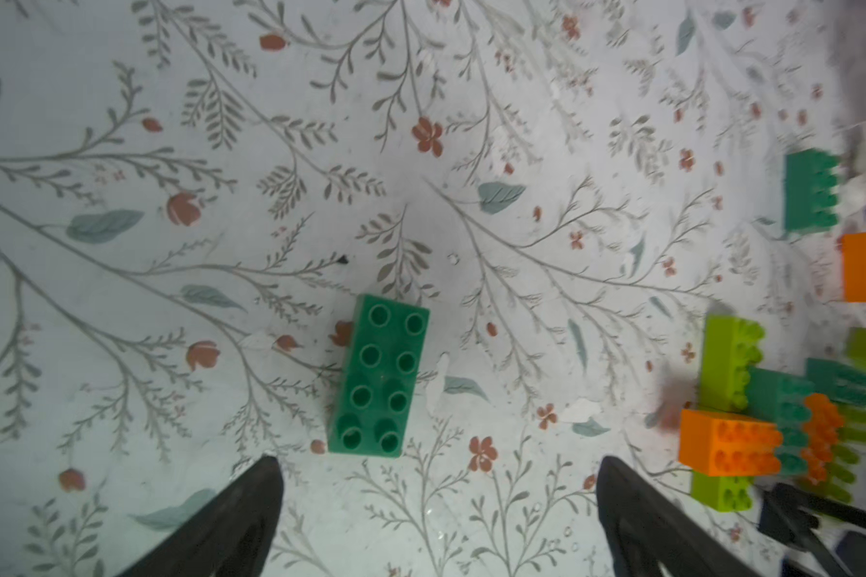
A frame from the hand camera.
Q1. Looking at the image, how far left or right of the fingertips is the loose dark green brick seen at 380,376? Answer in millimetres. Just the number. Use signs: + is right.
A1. -26

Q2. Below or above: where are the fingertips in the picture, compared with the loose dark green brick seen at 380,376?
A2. below

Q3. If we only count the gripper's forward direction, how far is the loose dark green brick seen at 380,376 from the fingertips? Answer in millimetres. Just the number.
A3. 44

